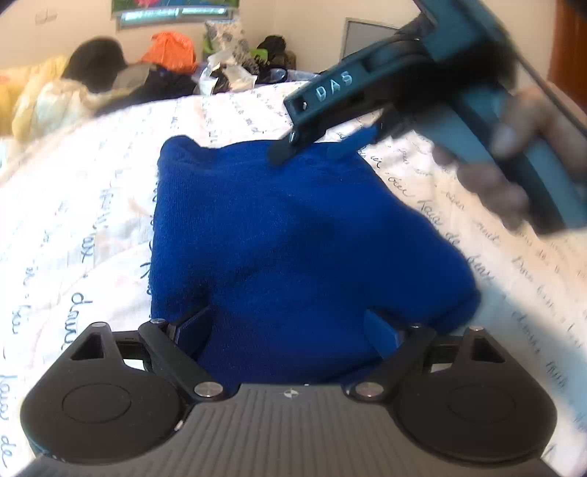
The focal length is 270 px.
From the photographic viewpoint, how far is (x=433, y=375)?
61 mm

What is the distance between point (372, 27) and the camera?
5.404 feet

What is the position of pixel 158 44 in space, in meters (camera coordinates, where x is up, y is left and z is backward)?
(1.100, 0.701, -1.054)

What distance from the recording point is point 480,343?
0.076m

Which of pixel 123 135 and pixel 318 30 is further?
pixel 318 30

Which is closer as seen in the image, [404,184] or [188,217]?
[188,217]

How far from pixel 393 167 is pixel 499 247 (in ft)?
0.566

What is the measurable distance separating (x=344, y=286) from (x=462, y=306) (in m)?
0.085

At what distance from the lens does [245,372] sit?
119 mm

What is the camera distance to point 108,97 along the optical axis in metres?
0.557

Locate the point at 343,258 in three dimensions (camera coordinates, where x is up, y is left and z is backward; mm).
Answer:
(-6, -34, -168)

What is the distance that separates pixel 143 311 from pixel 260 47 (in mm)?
2940

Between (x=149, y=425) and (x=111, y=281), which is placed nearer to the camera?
(x=149, y=425)

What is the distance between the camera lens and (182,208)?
7.08 inches

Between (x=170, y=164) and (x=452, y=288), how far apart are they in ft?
0.804

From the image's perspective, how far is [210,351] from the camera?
0.125 metres

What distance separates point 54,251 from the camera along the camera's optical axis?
185 mm

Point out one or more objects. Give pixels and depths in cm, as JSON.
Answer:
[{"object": "white bedspread", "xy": [92, 206], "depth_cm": 23.7}, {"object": "royal-blue knitted garment", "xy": [294, 235], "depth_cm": 17.3}, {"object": "orange bag", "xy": [171, 51], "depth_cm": 108.7}]
